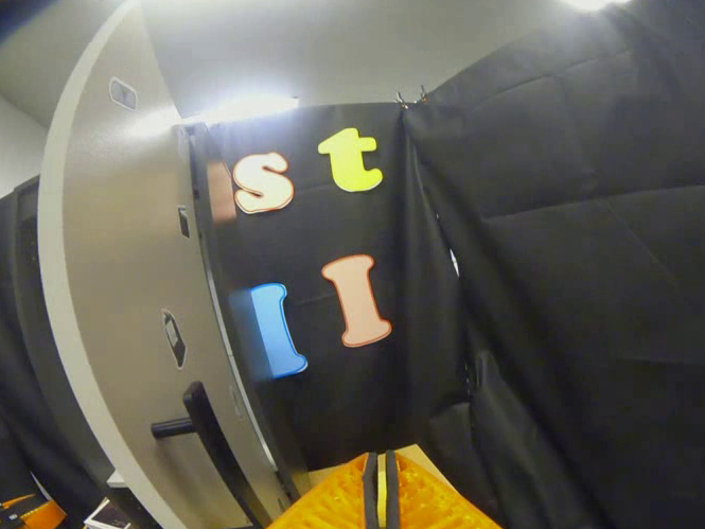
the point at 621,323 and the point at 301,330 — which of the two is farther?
the point at 301,330

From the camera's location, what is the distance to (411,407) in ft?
3.594

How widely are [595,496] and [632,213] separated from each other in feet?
2.696

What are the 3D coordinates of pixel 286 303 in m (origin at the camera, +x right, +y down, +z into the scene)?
(-0.205, 0.134, 1.036)

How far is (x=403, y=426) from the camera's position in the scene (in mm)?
1073

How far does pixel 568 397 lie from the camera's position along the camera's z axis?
26.10 inches

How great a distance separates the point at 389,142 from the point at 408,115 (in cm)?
16.9

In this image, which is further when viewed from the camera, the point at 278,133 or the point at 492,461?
the point at 278,133

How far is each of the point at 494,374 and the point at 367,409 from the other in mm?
450

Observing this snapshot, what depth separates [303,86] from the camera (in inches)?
50.98

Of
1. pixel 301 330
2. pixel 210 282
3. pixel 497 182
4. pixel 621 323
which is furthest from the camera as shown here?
pixel 301 330

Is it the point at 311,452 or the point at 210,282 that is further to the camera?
the point at 311,452

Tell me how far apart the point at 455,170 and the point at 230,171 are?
0.718 meters

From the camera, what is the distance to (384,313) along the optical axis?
111.8cm

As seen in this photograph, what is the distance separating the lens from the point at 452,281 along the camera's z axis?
109.3 centimetres

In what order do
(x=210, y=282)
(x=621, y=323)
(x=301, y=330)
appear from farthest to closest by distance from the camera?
(x=301, y=330) > (x=621, y=323) > (x=210, y=282)

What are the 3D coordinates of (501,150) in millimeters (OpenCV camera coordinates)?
(393, -369, 820)

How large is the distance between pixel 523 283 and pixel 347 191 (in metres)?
0.669

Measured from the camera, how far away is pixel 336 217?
3.698ft

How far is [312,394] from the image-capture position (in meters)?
1.009

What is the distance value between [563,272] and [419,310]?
1.773ft

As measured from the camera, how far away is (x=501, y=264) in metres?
0.878

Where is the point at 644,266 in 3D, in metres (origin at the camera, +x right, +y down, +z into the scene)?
(0.567, -0.023, 0.489)
